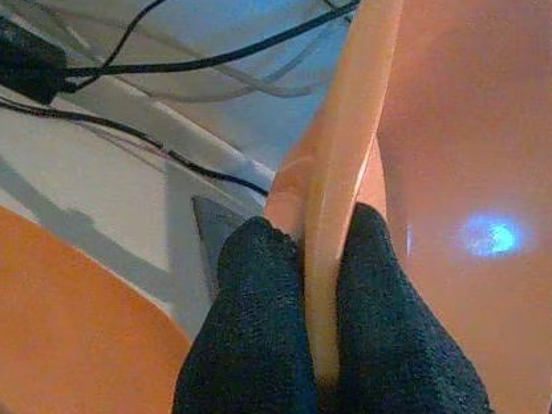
<question>is the point at (x=547, y=222) further away than 30 centimetres from cam</question>
<answer>No.</answer>
<question>is the point at (x=56, y=244) further away than 10 centimetres from cam</question>
<answer>Yes.</answer>
<question>is the point at (x=219, y=90) further away than 31 centimetres from cam</question>
<answer>Yes.</answer>
<question>is the point at (x=146, y=82) further away than 92 centimetres from cam</question>
<answer>No.</answer>
<question>is the point at (x=182, y=189) further away than 22 centimetres from cam</question>
<answer>Yes.</answer>
<question>is the point at (x=166, y=280) further away than 60 centimetres from cam</question>
<answer>No.</answer>
<question>How far away does the point at (x=538, y=336) sit from the point where this was shot?</question>
<answer>Around 21.5 centimetres.</answer>
<question>Tell me how far it is between the point at (x=56, y=244) and the point at (x=538, y=336).</question>
<answer>Around 21.2 centimetres.</answer>
